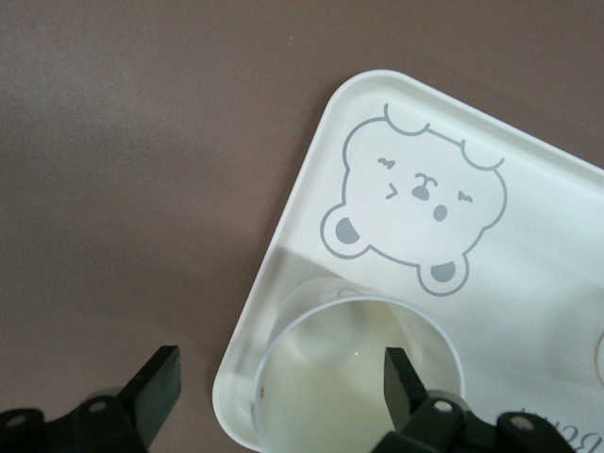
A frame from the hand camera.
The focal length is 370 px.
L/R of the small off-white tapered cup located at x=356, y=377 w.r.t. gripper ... right
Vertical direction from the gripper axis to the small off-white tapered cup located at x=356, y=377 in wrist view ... down
